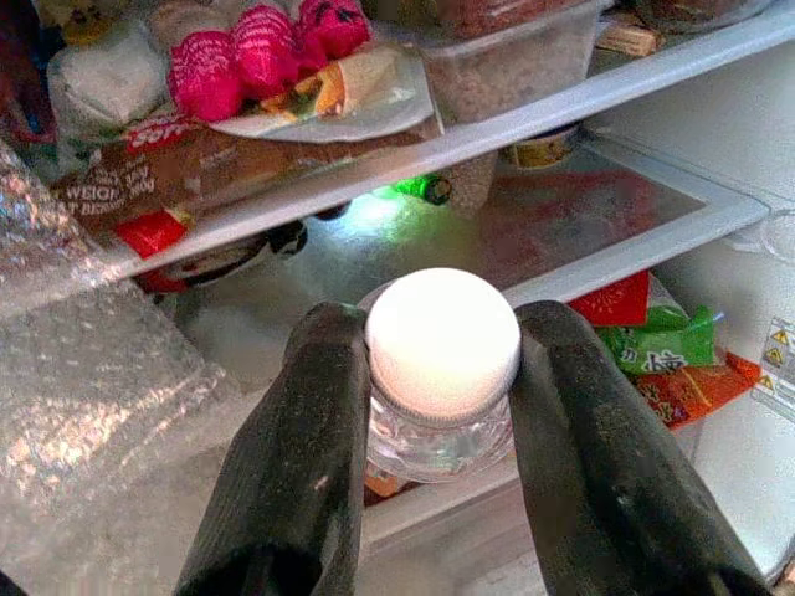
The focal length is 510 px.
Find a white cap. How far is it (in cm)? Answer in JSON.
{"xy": [442, 329], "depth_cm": 8.6}
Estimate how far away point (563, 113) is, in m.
0.308
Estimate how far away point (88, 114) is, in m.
0.302
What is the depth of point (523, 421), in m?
0.084
